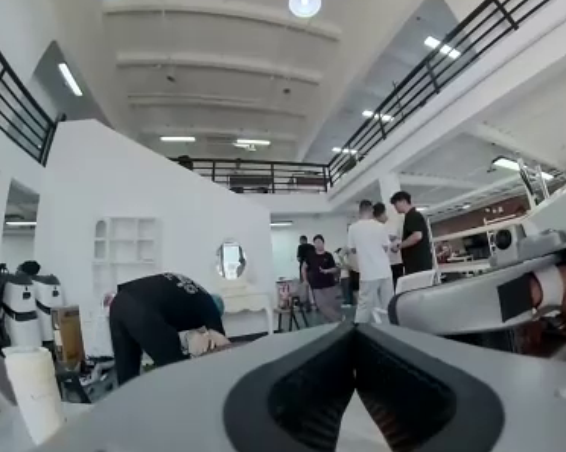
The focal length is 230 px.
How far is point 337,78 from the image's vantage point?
4.936 m

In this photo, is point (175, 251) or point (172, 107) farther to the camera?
point (172, 107)

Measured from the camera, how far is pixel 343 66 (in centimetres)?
459.6

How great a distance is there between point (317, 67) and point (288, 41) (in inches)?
44.34

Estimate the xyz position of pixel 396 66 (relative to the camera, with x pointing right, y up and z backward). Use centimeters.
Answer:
(287.0, 444.8, -491.4)

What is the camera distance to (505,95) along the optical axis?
128.4 centimetres

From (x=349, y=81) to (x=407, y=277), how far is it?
470.9cm

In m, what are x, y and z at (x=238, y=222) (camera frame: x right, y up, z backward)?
(-0.692, 0.044, -3.638)

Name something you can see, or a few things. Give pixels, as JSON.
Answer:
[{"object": "pale cylinder", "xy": [35, 393]}]

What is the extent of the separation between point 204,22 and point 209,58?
37.21 inches

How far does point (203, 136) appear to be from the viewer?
774.4 cm

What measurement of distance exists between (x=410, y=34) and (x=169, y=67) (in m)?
6.040

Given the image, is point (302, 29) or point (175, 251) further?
point (302, 29)

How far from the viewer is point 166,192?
11.248 feet

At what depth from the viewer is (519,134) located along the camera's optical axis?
221.3 cm

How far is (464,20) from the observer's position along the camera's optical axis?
1.541 m

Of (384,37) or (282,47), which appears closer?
(384,37)

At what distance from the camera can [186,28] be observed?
163.71 inches
